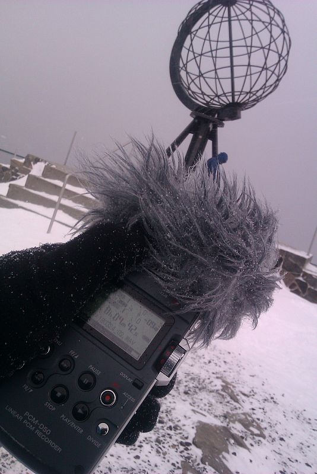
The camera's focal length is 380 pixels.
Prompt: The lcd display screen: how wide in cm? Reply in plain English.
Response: Close to 3.6 cm.

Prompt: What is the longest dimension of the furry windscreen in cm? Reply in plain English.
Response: It measures roughly 12.6 cm.

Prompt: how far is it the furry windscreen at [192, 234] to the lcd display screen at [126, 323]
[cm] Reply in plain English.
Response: About 6.4 cm apart.

